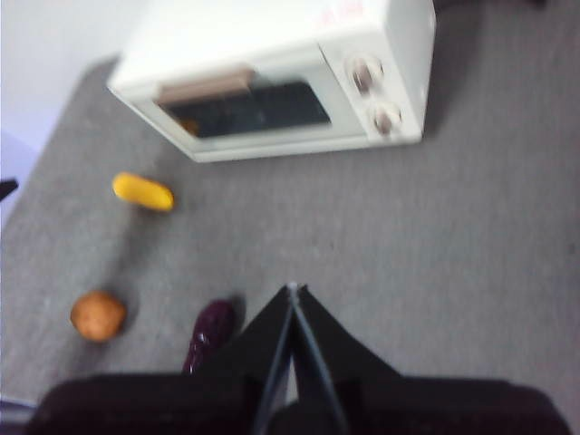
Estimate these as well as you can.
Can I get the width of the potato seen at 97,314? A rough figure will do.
0.07 meters.
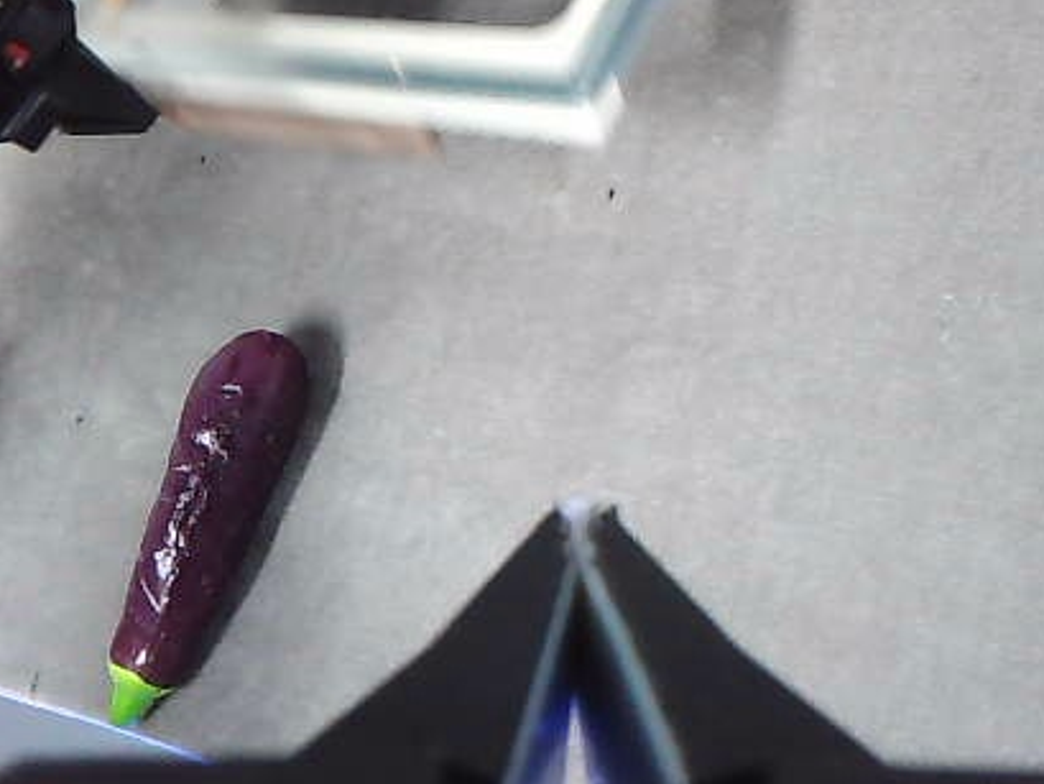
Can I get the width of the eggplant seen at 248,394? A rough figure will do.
0.04 meters.
